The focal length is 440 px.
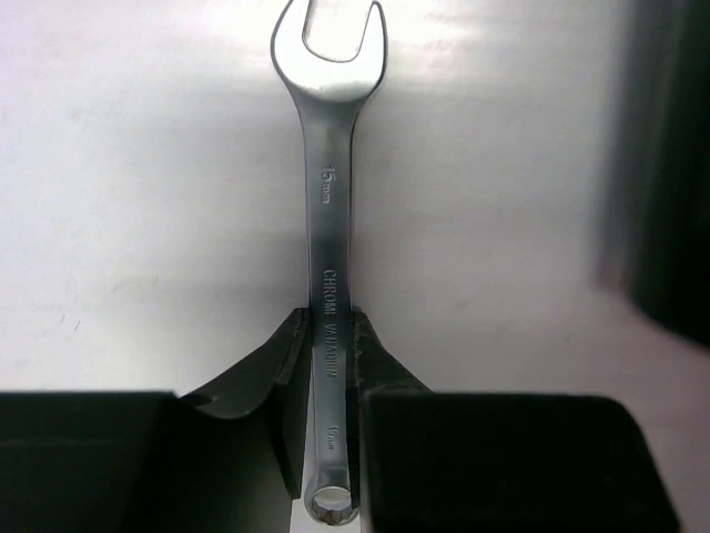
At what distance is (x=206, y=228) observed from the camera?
13.7 centimetres

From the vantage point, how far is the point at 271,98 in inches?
4.82

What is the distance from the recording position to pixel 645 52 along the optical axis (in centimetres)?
11.7

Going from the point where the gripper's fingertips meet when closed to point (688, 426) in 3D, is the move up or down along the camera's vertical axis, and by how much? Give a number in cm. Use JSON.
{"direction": "down", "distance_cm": 4.3}

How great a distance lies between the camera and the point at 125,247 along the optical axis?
0.458 feet

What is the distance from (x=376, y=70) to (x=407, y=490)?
0.112 meters

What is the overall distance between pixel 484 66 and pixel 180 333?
12.8 centimetres

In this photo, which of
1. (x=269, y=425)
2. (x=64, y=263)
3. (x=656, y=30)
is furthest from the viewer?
(x=64, y=263)

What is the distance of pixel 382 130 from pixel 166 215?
2.80 inches

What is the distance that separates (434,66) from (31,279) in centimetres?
14.4

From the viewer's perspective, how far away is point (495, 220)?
0.135m

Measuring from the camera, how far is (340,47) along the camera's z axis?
117 mm

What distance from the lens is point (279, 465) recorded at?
0.252 ft

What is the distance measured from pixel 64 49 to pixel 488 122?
11.9cm

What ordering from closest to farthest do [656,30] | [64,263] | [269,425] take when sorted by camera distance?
[269,425] → [656,30] → [64,263]

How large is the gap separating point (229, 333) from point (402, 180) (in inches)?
3.07

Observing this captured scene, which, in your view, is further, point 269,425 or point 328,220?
point 328,220

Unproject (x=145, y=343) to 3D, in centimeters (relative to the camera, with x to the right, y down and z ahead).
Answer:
(-7.1, 2.6, 15.3)

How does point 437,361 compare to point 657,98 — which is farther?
point 437,361

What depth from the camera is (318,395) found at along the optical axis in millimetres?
155

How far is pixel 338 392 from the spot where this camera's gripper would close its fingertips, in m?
0.027

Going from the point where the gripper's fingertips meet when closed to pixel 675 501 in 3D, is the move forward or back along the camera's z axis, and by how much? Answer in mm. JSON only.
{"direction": "forward", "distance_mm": 30}

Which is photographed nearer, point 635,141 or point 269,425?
point 269,425

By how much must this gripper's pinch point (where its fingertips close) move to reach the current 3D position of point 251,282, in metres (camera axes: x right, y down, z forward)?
(-0.026, -0.013, -0.006)

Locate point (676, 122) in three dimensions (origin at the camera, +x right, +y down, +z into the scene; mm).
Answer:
(91, -41, 119)

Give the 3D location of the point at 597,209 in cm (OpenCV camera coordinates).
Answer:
(7.7, -1.9, 13.3)

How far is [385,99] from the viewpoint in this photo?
0.122 meters
